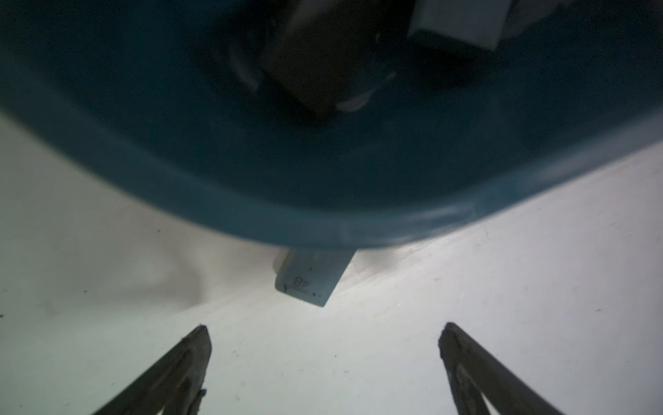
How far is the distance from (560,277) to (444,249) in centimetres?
7.7

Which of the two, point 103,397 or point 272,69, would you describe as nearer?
point 272,69

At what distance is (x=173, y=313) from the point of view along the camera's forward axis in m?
0.108

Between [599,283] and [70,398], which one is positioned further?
[599,283]

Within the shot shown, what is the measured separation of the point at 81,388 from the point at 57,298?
0.051 meters

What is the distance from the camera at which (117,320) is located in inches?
4.13

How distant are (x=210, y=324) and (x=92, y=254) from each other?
0.184ft

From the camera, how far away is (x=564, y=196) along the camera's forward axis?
116 millimetres

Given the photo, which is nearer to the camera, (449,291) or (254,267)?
(254,267)

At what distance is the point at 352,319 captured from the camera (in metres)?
0.124

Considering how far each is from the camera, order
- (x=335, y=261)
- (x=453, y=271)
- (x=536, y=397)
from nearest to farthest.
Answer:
(x=536, y=397)
(x=335, y=261)
(x=453, y=271)

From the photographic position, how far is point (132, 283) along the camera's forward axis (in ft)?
0.328

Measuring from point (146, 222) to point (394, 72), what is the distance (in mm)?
110

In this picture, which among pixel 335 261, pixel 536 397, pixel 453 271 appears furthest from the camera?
pixel 453 271

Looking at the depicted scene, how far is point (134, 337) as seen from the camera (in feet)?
0.358

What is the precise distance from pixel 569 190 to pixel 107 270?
0.214 meters

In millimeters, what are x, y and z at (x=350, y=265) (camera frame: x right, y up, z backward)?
(9, -26, -113)

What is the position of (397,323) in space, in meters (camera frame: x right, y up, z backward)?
(0.036, -0.059, -0.129)

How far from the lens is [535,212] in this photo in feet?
0.384

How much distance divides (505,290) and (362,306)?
81 mm

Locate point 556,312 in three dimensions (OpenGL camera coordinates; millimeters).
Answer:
(136, -59, -143)

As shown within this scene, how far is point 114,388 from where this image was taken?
0.384ft

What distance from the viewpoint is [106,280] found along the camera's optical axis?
0.098m
